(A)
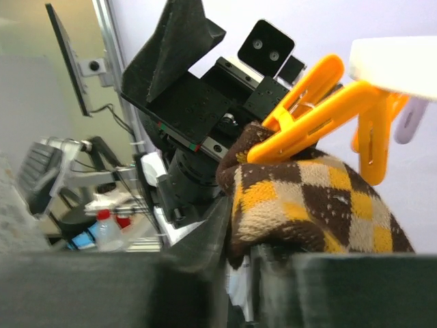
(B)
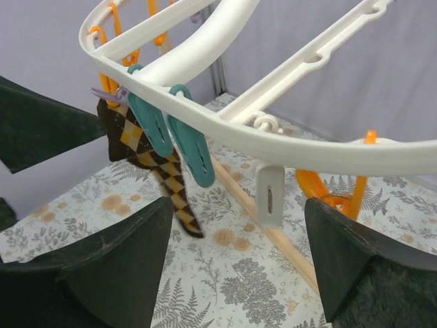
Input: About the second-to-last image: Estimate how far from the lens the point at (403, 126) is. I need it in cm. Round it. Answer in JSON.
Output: {"estimate_cm": 25}
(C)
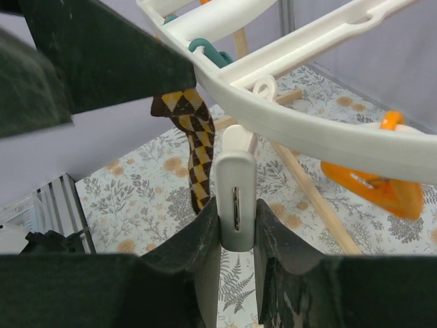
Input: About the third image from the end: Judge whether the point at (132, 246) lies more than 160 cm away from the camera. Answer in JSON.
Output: {"estimate": false}
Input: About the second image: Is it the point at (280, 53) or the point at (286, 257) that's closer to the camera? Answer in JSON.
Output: {"estimate": "point at (286, 257)"}
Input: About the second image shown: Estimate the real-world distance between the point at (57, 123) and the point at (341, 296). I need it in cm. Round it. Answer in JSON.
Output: {"estimate_cm": 18}
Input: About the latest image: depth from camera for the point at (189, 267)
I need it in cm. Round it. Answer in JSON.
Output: {"estimate_cm": 7}
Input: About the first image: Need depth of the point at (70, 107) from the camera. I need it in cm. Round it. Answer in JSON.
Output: {"estimate_cm": 252}
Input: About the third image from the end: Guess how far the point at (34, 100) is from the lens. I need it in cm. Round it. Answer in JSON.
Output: {"estimate_cm": 226}
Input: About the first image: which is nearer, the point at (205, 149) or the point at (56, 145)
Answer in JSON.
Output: {"estimate": "point at (205, 149)"}
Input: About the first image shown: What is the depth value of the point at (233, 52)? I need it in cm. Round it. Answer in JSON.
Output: {"estimate_cm": 64}
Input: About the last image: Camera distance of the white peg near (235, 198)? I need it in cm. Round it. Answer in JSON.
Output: {"estimate_cm": 11}
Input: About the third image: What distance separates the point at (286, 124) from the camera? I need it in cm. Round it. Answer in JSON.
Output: {"estimate_cm": 10}
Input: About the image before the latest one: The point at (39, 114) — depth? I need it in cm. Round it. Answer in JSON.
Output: {"estimate_cm": 19}
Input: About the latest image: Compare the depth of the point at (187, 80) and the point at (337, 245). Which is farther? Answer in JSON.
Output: {"estimate": "point at (337, 245)"}
